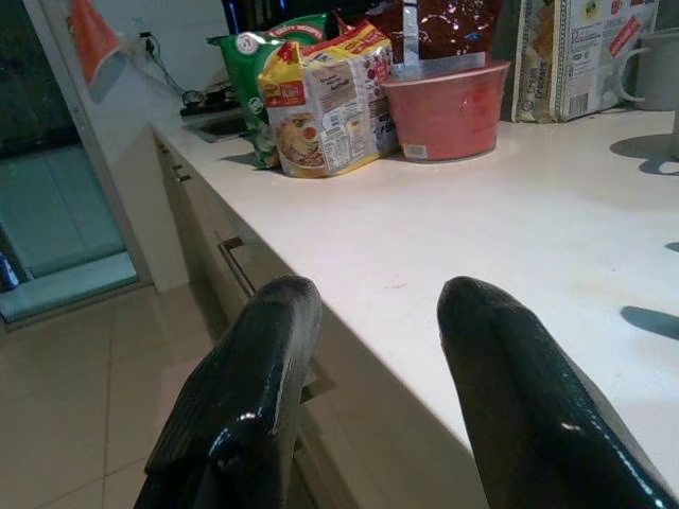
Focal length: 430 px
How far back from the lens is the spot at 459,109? 43.2cm
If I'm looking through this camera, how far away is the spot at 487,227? 29.3cm
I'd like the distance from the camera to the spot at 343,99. 46.2cm
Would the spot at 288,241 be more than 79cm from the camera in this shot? No
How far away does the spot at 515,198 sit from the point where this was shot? 33.3cm
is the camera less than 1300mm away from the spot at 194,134 Yes
